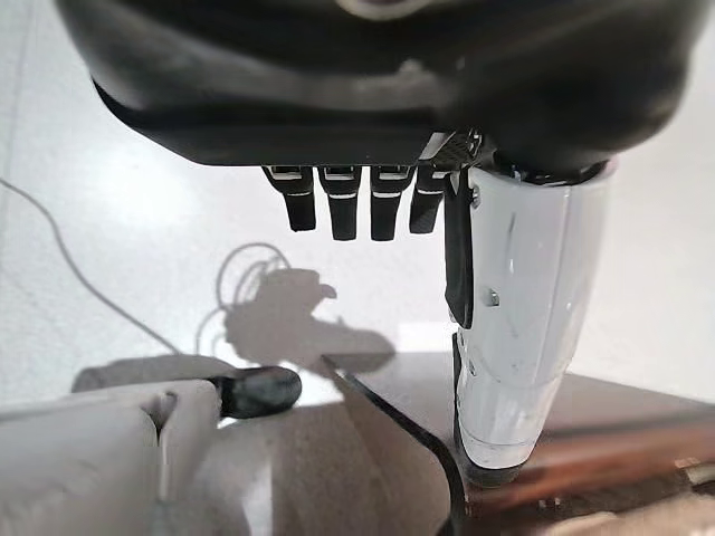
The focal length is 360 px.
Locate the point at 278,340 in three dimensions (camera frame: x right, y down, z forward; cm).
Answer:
(-13.2, 11.8, 54.6)

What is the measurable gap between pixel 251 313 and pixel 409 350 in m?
0.255

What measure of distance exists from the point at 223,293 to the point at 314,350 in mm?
161

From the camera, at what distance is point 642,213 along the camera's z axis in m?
0.720

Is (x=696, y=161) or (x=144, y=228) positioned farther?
(x=696, y=161)

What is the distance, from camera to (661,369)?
2.185 ft

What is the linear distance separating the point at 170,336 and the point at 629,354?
0.771 meters

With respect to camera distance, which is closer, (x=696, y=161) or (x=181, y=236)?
(x=181, y=236)

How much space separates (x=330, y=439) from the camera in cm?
52.9

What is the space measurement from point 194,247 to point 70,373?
22.3 cm

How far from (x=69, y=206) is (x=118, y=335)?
202 millimetres

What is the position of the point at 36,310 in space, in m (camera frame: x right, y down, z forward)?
(-0.436, 0.065, 0.477)

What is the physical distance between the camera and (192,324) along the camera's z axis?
20.54 inches

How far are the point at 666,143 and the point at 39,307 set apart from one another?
1155mm

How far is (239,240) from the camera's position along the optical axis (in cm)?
56.7

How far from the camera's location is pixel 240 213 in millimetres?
577

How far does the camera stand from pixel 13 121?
1.735 feet

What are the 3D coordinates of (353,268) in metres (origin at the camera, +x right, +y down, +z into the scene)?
(-0.022, 0.011, 0.598)

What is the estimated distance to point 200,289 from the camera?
536mm

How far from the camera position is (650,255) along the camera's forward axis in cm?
70.5
